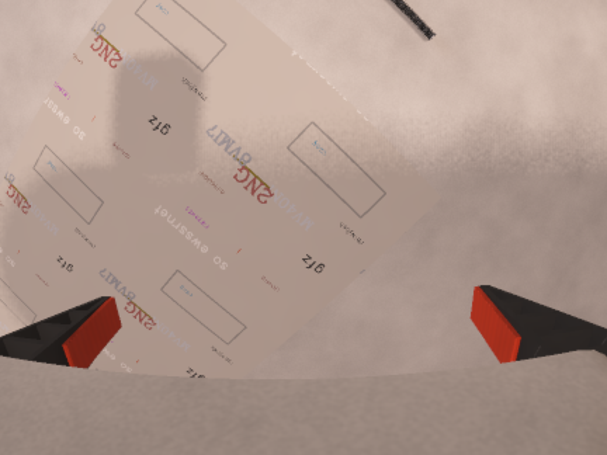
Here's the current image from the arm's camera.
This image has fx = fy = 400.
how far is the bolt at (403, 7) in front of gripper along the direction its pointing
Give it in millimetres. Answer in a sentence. I'd say 105 mm.
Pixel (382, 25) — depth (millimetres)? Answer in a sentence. I'd say 178 mm.
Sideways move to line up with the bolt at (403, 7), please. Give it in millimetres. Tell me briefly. 50 mm right, approximately.
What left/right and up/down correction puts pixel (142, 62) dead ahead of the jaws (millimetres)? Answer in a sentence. The offset is 87 mm left and 83 mm up.
